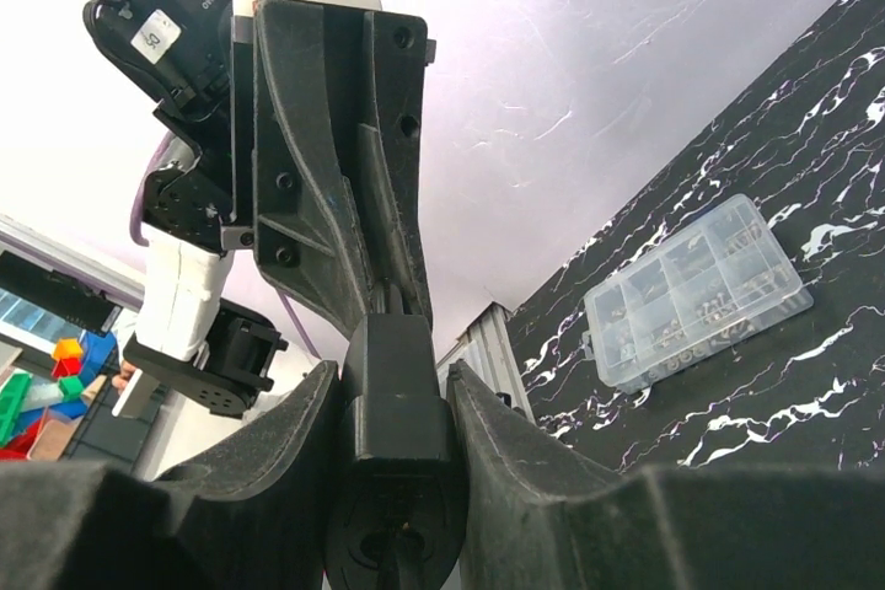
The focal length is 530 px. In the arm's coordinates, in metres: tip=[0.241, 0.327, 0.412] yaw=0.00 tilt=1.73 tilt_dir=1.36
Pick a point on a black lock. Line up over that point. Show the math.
Black lock: at (391, 358)
Where the gripper would land: below the image
Gap right in the image ~ 0.018 m
Gap up in the image ~ -0.018 m, ignoring height (the point only appears above the landing spot because of the viewpoint)
Image right, in the arm's axes = (cos(yaw), sin(yaw)) = (cos(0.00), sin(0.00)) = (1.000, 0.000)
Image up, in the arm's axes = (-sin(yaw), cos(yaw)) = (0.000, 1.000)
Move = gap right * image right + gap up * image up = 0.018 * (1.000, 0.000) + (-0.018) * (0.000, 1.000) = (0.018, -0.018) m
New position = tip + move = (0.241, 0.327) + (0.018, -0.018) = (0.259, 0.309) m
Distance to move = sqrt(0.018**2 + (-0.018)**2) = 0.025 m
Lined up already (within 0.02 m)? 0.025 >= 0.02, so no
